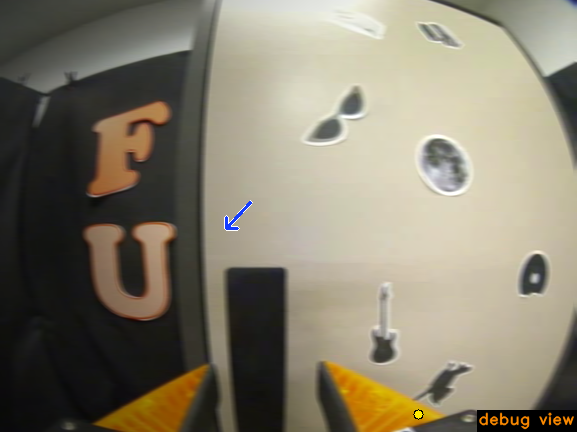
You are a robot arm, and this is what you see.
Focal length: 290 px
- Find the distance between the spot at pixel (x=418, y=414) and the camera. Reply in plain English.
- Relative to the camera, the spot at pixel (x=418, y=414) sits at a depth of 0.079 m.
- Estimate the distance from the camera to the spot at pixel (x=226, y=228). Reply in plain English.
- Seen from the camera, the spot at pixel (x=226, y=228) lies at a depth of 0.185 m.
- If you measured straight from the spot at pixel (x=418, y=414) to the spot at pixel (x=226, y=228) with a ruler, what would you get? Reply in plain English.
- The spot at pixel (x=418, y=414) and the spot at pixel (x=226, y=228) sit about 0.160 m from each other.
